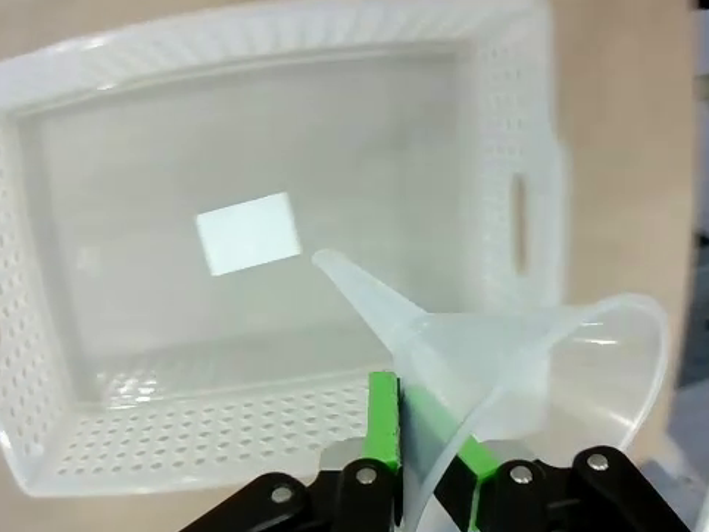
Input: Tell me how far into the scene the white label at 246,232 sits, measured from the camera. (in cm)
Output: ~29.0 cm
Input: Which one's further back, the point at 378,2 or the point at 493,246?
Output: the point at 493,246
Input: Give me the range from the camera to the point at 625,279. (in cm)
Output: ~32.8 cm
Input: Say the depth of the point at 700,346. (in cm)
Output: ~94.1 cm
